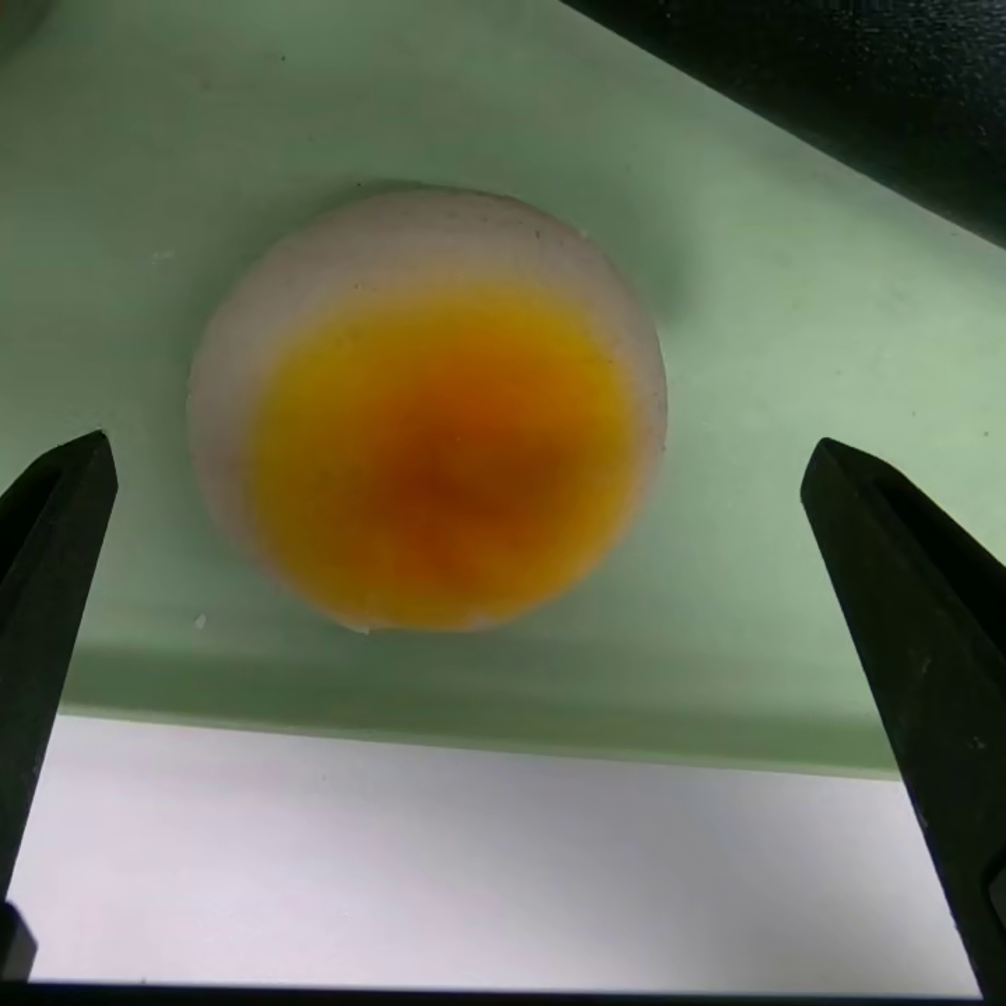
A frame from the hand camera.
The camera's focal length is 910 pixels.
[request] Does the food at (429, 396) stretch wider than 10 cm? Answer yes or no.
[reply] No.
